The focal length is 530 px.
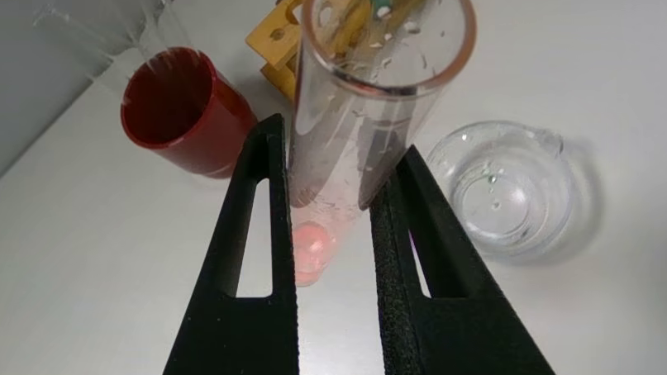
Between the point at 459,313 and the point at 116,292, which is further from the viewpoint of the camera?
the point at 116,292

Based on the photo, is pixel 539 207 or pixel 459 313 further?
pixel 539 207

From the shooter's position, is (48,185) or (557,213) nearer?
(557,213)

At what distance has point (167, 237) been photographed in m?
0.447

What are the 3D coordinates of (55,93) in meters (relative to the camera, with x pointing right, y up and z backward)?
(-0.283, 0.095, -0.512)

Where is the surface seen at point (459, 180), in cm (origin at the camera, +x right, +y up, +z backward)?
(8.7, 0.6, -38.5)

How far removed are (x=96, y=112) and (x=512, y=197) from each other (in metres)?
0.394

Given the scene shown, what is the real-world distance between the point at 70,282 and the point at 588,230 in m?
0.415

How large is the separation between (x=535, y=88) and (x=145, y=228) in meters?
0.331

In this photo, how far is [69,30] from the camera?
1.567ft

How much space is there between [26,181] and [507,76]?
46.2cm

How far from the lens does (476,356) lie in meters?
0.076

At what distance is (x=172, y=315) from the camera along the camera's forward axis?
42.5 centimetres

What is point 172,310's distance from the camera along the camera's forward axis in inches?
16.78

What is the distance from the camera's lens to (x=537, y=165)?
1.223 feet

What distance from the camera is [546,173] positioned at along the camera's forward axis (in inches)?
14.57

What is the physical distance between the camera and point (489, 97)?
0.399 m
